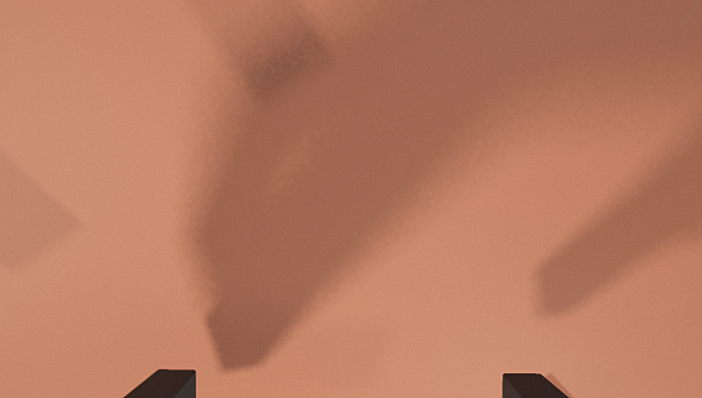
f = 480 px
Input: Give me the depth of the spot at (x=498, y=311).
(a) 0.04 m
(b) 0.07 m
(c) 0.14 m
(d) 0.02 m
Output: (c)
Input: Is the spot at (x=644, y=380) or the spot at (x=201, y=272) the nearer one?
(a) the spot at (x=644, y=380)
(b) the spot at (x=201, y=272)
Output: (b)
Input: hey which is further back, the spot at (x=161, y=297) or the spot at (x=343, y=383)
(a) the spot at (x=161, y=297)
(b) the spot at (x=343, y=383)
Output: (b)
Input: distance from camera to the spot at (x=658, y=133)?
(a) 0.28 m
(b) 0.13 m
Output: (b)
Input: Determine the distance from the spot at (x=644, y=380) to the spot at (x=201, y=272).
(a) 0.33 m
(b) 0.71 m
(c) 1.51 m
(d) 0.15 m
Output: (d)
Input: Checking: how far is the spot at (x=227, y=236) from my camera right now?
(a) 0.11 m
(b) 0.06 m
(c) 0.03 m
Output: (a)
